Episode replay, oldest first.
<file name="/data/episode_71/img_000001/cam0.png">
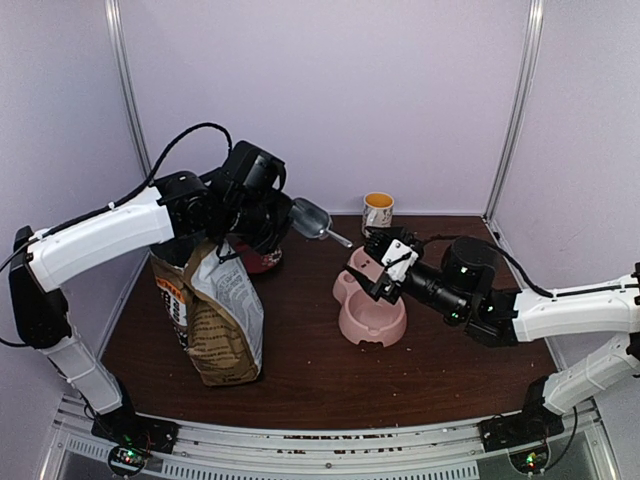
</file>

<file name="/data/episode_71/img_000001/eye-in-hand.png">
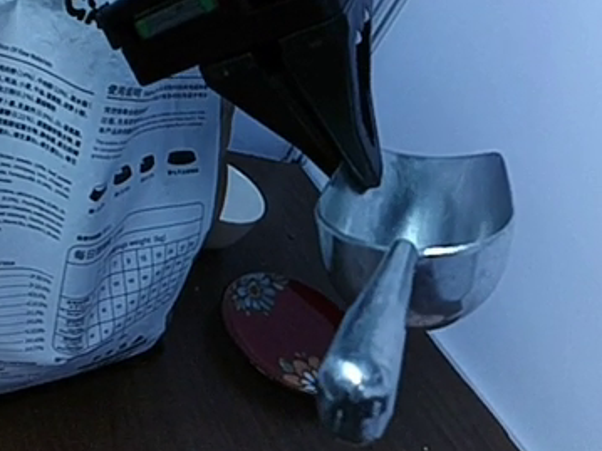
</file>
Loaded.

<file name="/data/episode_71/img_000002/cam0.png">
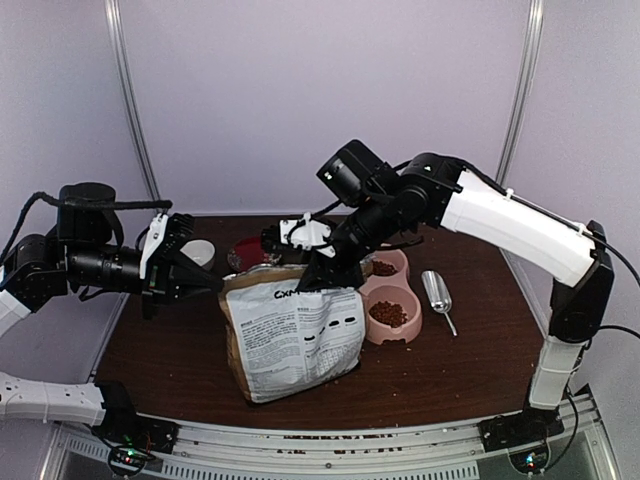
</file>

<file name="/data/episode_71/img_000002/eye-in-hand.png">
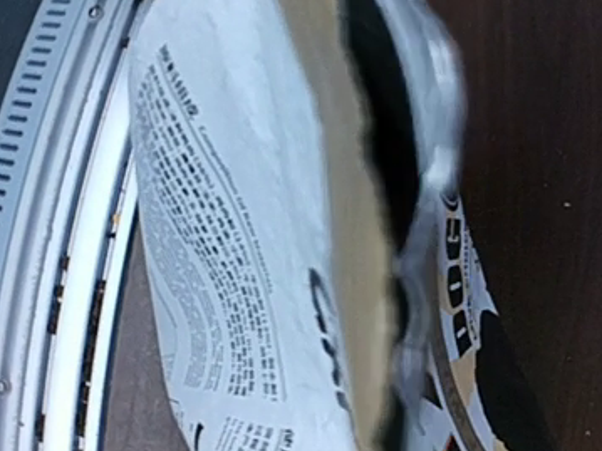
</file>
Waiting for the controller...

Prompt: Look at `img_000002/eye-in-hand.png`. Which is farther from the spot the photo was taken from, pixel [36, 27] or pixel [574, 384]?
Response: It would be pixel [36, 27].

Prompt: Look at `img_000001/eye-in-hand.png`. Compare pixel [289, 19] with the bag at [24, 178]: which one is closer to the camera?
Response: It looks like pixel [289, 19] is nearer.

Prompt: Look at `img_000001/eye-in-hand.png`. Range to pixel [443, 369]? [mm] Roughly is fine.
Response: It's roughly 638 mm from the lens.

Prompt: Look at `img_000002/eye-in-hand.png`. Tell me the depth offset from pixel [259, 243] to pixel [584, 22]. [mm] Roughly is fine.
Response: Pixel [584, 22] sits 268 mm further back.

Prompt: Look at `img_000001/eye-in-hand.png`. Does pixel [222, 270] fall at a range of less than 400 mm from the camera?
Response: nope

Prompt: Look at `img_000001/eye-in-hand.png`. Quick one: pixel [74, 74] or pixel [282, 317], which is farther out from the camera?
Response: pixel [282, 317]

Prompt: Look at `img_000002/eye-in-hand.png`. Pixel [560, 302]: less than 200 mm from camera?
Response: nope

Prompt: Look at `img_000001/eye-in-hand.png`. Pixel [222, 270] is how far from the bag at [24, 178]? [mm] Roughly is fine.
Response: Looks like 338 mm.

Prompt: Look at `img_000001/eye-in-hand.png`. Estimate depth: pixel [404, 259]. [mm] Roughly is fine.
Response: It's about 112 mm away.

